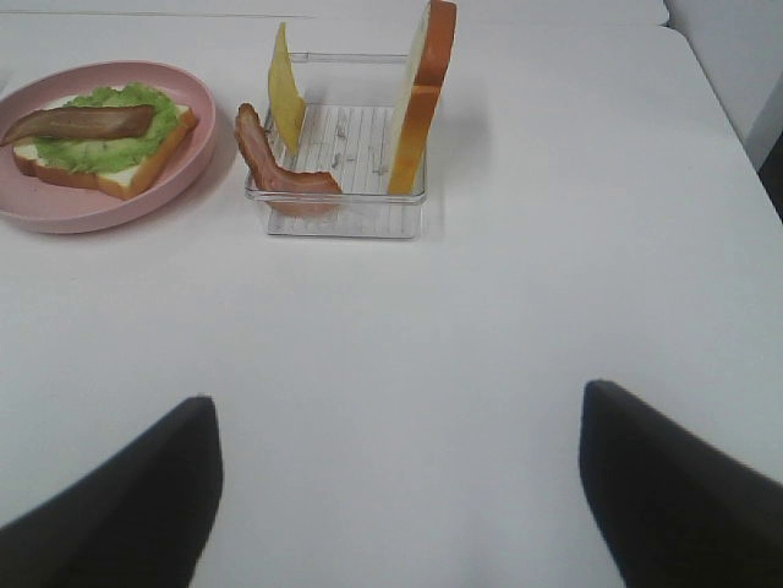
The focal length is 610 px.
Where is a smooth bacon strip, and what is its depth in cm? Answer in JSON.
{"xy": [66, 121], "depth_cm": 51.6}
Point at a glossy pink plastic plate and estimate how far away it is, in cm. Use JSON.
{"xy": [33, 205], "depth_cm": 49.1}
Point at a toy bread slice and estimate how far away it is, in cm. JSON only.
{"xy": [428, 58], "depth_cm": 41.0}
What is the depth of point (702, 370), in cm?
39.3
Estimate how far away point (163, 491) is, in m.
0.092
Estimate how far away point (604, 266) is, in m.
0.449
